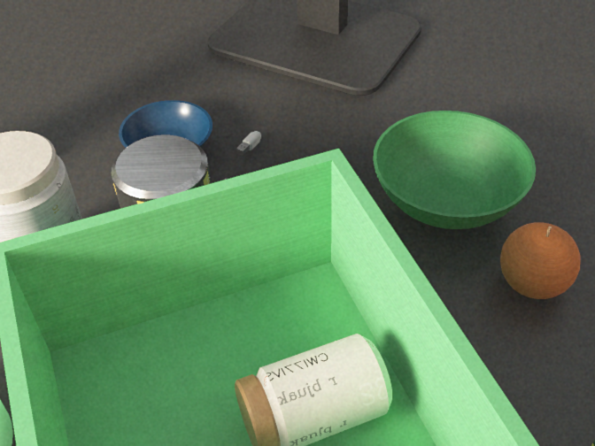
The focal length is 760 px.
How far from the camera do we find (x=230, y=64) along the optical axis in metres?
0.876

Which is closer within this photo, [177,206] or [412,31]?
[177,206]

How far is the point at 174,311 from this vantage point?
0.623 metres

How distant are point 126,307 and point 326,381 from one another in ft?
0.602

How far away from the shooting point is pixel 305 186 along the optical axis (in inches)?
22.87

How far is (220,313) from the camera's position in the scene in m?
0.621

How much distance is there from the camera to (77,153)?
2.531 ft

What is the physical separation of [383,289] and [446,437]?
0.363 feet

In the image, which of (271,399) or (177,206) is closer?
(271,399)

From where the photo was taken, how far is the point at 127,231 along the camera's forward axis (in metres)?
0.544

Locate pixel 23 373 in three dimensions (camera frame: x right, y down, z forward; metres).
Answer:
(-0.159, 0.088, 0.448)

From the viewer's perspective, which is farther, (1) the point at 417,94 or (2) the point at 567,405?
(1) the point at 417,94

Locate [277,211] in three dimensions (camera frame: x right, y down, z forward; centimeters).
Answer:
(-1.5, -0.9, 58.9)

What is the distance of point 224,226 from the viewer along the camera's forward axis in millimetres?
578

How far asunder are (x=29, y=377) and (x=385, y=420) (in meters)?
0.246

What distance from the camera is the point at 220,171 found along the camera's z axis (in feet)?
2.451

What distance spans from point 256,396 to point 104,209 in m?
0.293
